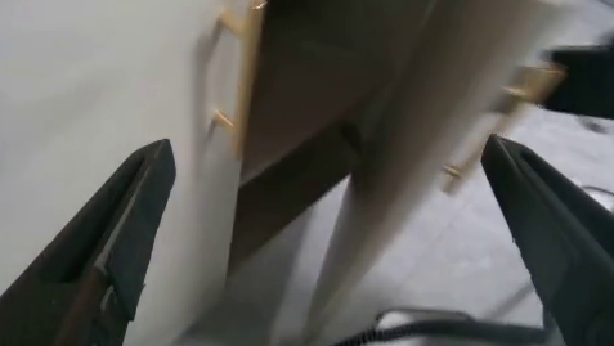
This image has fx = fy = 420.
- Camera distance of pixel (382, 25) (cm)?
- roughly 71.2 cm
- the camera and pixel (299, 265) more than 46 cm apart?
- yes
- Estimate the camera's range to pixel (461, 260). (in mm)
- roughly 1063 mm
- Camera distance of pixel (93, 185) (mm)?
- roughly 310 mm
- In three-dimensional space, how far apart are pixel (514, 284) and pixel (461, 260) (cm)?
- roughly 14.8 cm
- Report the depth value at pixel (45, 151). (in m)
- roughly 0.258 m
